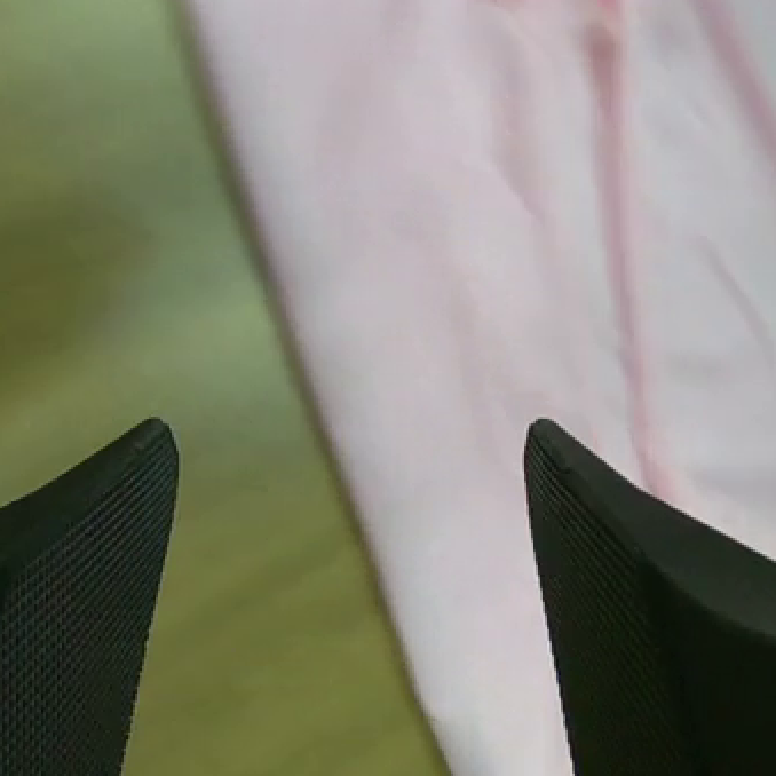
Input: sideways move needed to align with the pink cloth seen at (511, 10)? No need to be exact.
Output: 4cm to the right.
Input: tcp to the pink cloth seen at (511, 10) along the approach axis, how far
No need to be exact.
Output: 15cm.
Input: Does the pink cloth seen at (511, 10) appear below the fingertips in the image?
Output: No.
